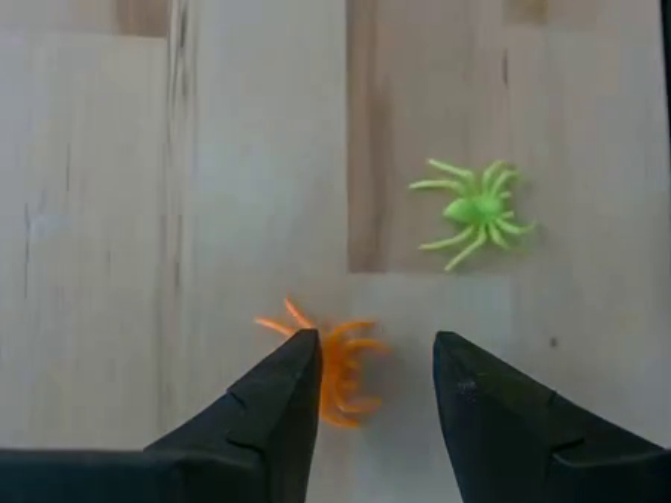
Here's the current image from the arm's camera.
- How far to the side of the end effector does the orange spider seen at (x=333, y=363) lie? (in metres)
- left 0.011 m
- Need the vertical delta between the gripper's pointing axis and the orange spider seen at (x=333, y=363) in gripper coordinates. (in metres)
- down 0.005 m
